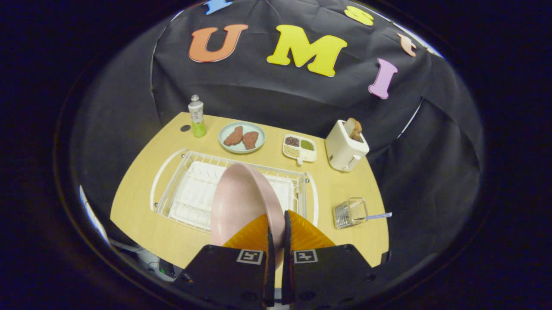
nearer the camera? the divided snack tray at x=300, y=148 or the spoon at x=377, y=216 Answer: the spoon
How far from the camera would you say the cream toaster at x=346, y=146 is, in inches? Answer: 19.9 inches
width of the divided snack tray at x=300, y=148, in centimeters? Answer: 16.6 centimeters
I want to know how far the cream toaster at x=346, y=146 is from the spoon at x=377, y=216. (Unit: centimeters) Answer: 32.8 centimeters
